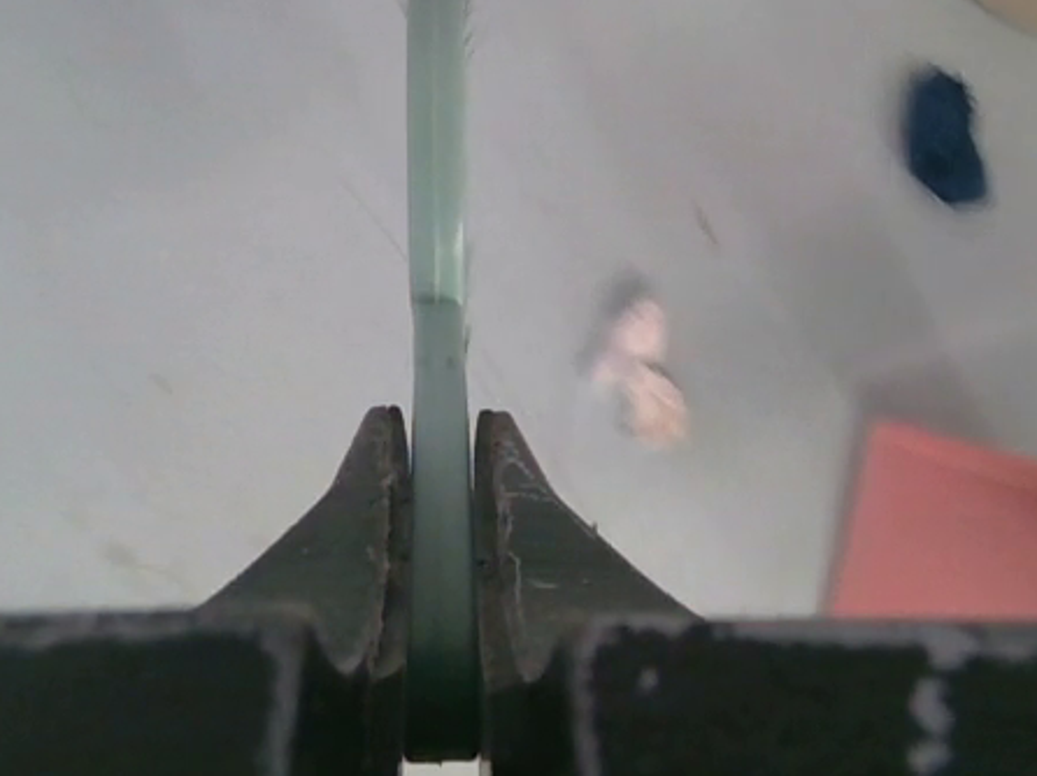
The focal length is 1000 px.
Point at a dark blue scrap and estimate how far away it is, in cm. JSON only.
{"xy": [945, 156], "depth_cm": 44.9}
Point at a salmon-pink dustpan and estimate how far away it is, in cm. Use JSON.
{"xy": [993, 537], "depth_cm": 42.1}
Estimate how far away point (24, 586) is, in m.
0.393
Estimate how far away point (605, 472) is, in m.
0.428
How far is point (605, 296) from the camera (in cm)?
43.3
